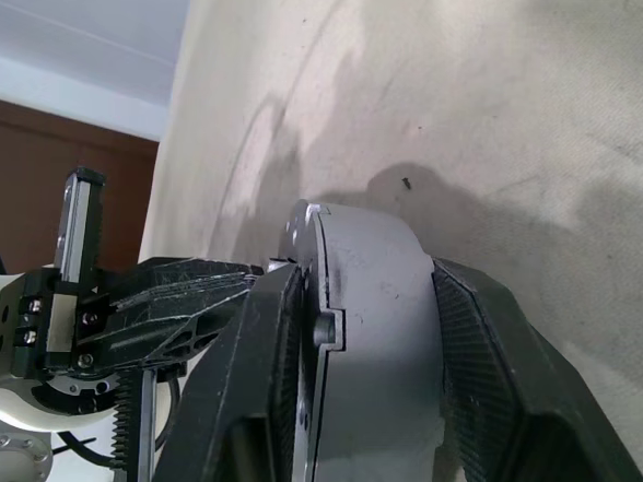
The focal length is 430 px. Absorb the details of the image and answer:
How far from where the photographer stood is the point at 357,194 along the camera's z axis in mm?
161

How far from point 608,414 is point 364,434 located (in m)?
0.04

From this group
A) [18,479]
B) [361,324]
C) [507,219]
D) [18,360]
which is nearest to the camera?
[361,324]

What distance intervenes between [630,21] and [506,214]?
4.5 centimetres

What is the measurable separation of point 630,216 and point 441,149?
0.06 meters

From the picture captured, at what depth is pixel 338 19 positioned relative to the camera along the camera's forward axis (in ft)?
0.64

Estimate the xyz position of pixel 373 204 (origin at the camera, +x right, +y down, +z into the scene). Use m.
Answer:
(0.018, -0.013, 0.150)

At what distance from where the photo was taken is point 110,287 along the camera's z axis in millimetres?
158

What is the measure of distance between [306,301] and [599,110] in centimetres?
7.2

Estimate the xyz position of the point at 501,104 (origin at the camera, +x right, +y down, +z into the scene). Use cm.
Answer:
(4.6, -3.5, 10.8)

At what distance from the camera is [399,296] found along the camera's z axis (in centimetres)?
8.4

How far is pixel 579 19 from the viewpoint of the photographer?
0.09 metres

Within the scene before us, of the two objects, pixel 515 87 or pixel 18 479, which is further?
pixel 18 479

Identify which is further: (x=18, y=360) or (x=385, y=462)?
(x=18, y=360)

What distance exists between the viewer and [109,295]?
157mm

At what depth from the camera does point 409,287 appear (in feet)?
0.28

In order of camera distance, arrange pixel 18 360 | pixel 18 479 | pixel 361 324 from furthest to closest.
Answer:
pixel 18 479 > pixel 18 360 > pixel 361 324

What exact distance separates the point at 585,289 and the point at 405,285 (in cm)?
3.5

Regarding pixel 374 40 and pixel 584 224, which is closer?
pixel 584 224

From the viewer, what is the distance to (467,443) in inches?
2.87

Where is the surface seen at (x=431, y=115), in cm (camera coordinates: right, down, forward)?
(3.4, -3.9, 13.2)

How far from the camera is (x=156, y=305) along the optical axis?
141 mm

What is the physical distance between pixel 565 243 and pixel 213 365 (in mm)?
74
